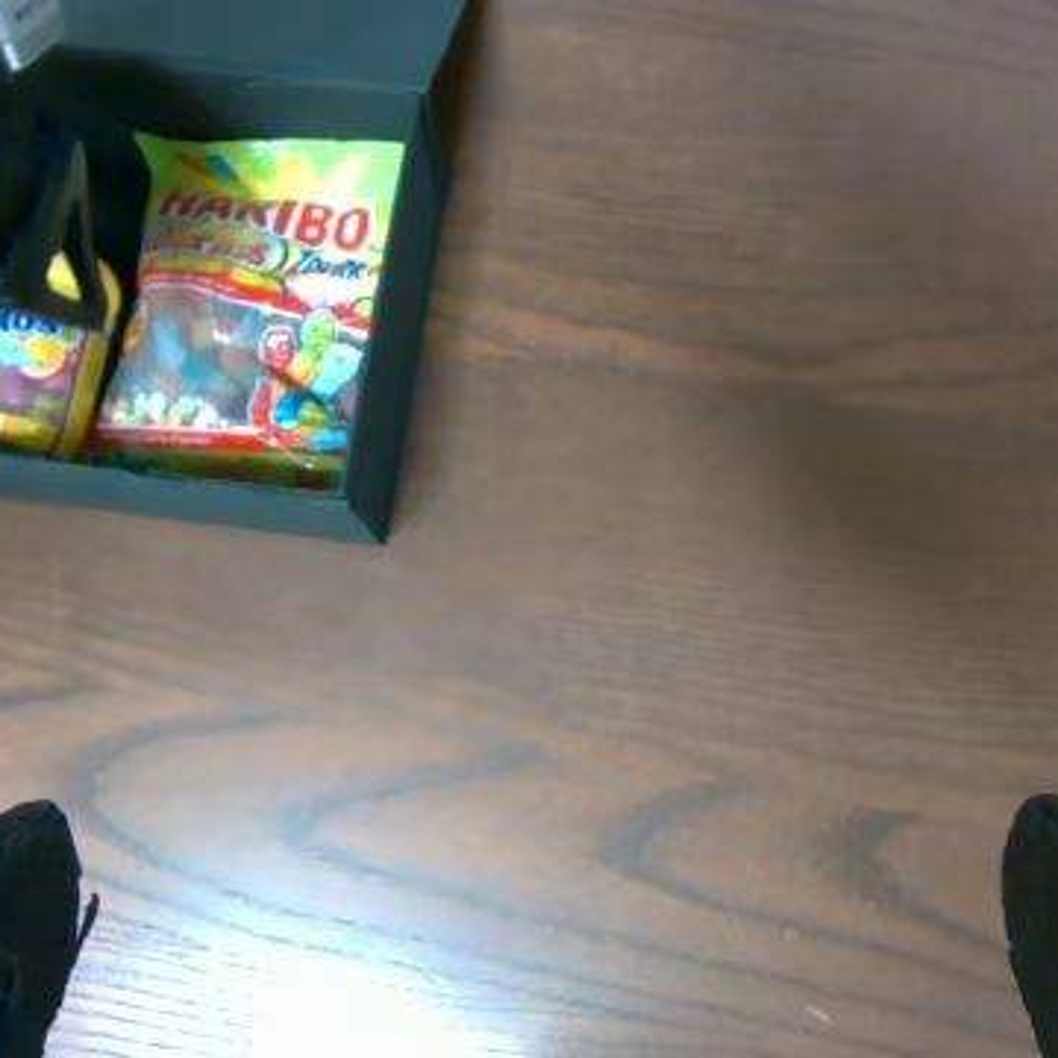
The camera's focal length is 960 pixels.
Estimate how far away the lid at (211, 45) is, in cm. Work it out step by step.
Physical span ≈ 16.2 cm
Opposite edges: (72, 45), (448, 45)
Span in the image = 448 - 72 = 376 px
Distance = focal length × physical span / span in the image = 960 × 16.2 / 376 = 41.4 cm
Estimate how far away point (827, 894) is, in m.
0.394
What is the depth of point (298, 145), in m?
0.441
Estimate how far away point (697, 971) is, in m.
0.389
